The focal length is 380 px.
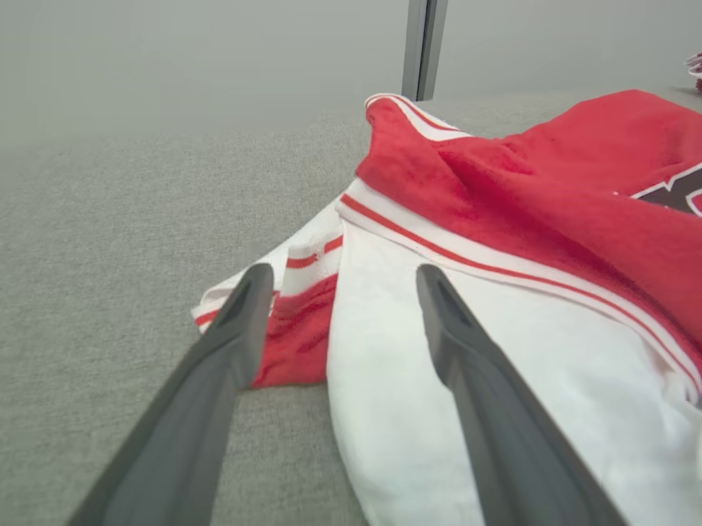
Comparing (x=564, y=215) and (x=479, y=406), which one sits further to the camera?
(x=564, y=215)

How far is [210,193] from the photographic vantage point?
24.4 cm

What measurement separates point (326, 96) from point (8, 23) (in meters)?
0.46

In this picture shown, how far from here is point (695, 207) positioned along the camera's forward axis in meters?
0.19

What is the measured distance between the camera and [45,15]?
484 mm

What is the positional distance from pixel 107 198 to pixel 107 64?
0.44 metres

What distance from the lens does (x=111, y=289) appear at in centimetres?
18.4

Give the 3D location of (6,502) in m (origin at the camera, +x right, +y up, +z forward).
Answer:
(-0.114, -0.079, 0.120)

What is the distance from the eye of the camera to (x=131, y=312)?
0.570 feet

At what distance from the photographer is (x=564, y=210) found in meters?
0.15

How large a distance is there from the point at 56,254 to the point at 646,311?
28.8 centimetres

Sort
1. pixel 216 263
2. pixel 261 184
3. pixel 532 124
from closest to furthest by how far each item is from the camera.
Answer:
pixel 216 263, pixel 261 184, pixel 532 124

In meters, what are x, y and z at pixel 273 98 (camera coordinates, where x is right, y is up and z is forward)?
(-0.127, 0.272, 0.611)

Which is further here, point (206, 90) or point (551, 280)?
point (206, 90)

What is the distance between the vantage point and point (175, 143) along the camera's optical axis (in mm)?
312

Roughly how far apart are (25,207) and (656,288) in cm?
35.3

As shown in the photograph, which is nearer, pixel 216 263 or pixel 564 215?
pixel 564 215

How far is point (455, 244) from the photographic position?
178 mm

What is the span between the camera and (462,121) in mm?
326

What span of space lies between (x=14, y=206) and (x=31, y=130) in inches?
18.75

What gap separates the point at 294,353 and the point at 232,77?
56.4 cm

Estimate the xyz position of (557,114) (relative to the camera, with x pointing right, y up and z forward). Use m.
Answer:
(0.195, 0.140, 0.341)

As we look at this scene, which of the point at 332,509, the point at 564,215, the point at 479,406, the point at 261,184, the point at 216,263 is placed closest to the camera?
the point at 479,406
